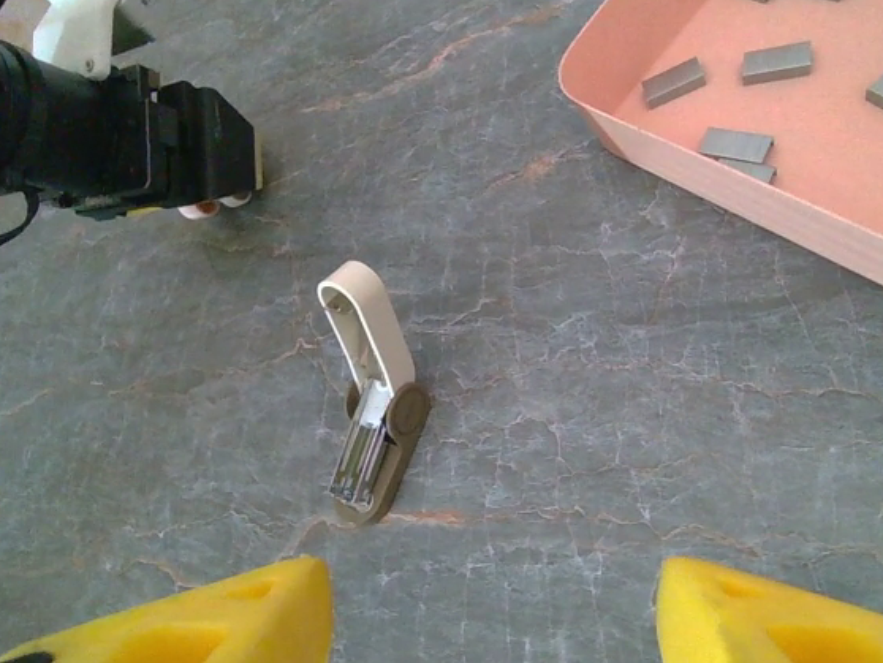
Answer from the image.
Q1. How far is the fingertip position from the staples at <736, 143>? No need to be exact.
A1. approx. 22 centimetres

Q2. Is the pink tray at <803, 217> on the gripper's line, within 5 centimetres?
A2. nope

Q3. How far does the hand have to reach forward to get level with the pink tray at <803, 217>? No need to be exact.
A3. approx. 13 centimetres

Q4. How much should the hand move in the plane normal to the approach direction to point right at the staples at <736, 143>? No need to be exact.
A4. right 10 centimetres / up 4 centimetres

